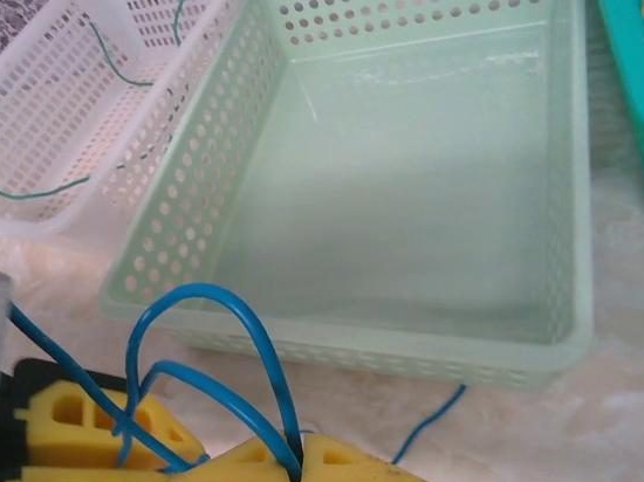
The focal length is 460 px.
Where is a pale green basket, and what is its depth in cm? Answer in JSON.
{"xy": [374, 172], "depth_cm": 35.3}
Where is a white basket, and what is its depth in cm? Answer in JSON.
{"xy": [49, 119], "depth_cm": 49.8}
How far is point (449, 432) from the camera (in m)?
0.248
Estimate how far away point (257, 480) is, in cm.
7.2
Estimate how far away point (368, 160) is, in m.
0.362
